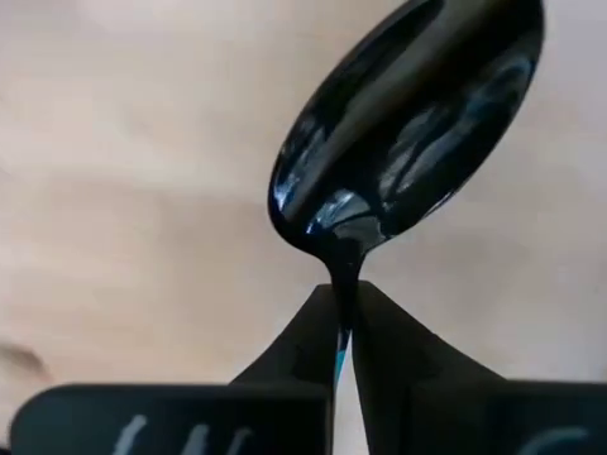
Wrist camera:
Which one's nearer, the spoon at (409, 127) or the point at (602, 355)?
That would be the spoon at (409, 127).

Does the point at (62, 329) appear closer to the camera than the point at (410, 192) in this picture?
No

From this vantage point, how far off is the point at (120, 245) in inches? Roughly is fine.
The camera is 6 inches from the point at (120, 245).

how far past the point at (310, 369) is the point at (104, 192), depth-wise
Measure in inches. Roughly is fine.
3 inches more distance.

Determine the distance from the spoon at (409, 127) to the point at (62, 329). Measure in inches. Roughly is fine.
~8 inches

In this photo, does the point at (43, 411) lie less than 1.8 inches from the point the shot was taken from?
Yes

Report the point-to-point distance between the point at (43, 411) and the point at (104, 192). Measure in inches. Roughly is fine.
It comes to 5 inches.

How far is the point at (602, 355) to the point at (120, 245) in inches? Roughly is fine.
7 inches

